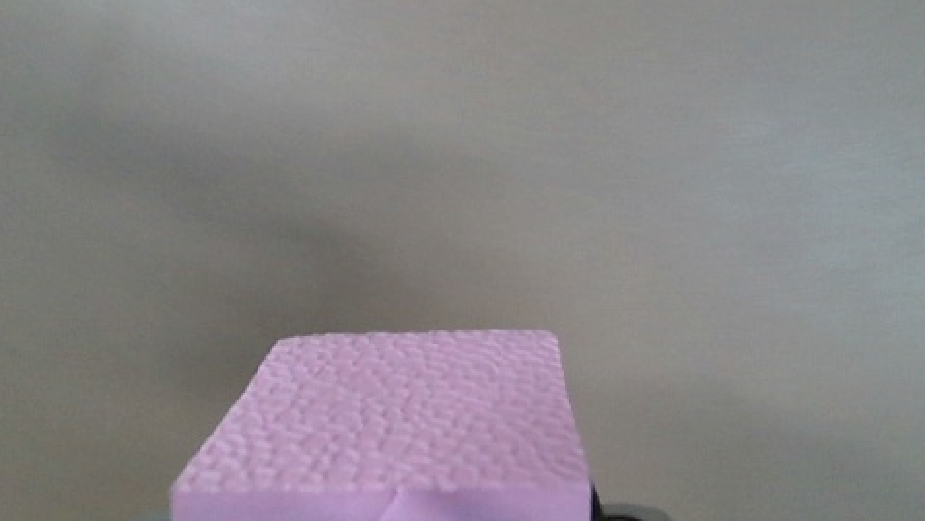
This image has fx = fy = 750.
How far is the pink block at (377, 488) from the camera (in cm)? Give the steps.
Actual span ≈ 5.6 cm
Edge pixels: (173, 488), (589, 488)
Apparent span = 589 − 173 = 416 px
Distance from the camera = focal length × actual span / apparent span = 750 × 5.6 / 416 = 10.1 cm
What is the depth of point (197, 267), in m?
0.300
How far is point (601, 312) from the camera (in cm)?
27.7
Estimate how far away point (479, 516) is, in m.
0.099
